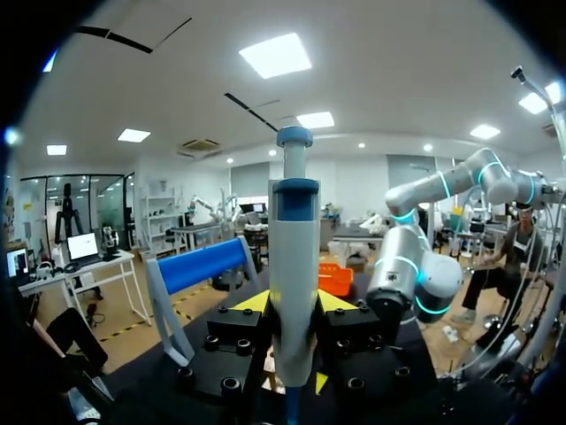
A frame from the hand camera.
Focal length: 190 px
is the surface at (344, 109) closer than 130 centimeters to the camera
Answer: no
Depth estimate for the surface at (172, 237), please. Report lengths in cm. Number only.
Answer: 315
i need the depth for the surface at (388, 76)
Report lengths in cm. Number only.
Answer: 154
Please report the distance between the lens and the surface at (335, 167). Report lengths in cm. Number only.
Answer: 526
Given the surface at (189, 84) and the surface at (376, 206), return the one closer to the camera.
Answer: surface at (189, 84)
need distance the surface at (344, 109) to the surface at (388, 76)
Report lengths in cm. Number only.
Answer: 111
